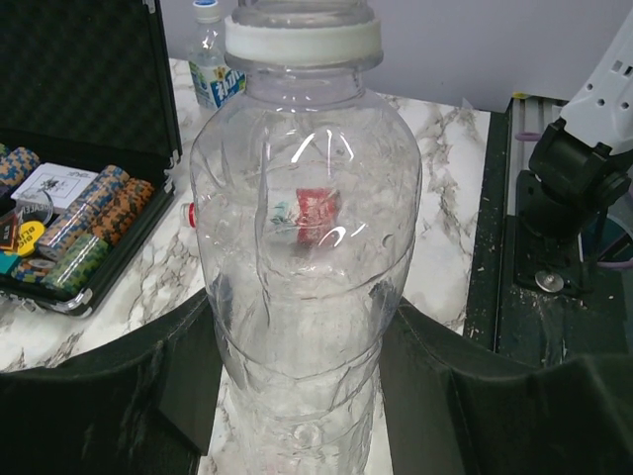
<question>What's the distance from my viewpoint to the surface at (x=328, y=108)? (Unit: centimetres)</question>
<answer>The surface at (x=328, y=108) sits 8.4 centimetres from the camera.</answer>
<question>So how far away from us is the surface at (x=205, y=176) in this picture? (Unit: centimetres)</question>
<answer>The distance from the camera to the surface at (x=205, y=176) is 8.9 centimetres.</answer>
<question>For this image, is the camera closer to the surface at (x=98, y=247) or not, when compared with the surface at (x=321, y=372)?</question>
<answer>no</answer>
